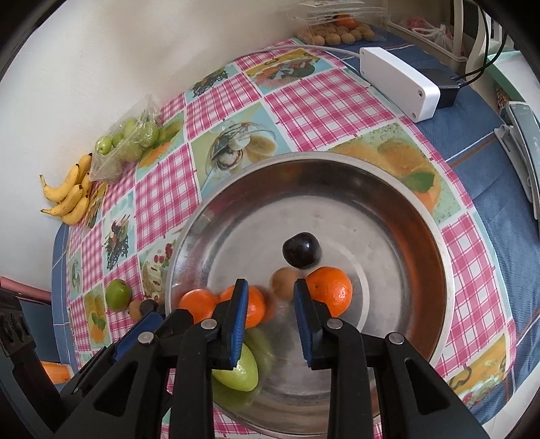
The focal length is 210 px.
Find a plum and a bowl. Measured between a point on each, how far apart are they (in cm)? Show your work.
Plum: pixel (301, 251), depth ≈ 14.9 cm
Bowl: pixel (422, 216), depth ≈ 11.5 cm
Difference in the image plane ≈ 8.6 cm
Depth difference = 14.9 - 11.5 = 3.4 cm
Distance = sqrt(difference in the image plane^2 + depth difference^2) = sqrt(8.6^2 + 3.4^2) = 9.2 cm
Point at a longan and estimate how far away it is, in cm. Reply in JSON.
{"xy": [284, 282], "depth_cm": 15.9}
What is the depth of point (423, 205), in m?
0.12
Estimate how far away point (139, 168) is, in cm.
30.3
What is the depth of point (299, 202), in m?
0.18
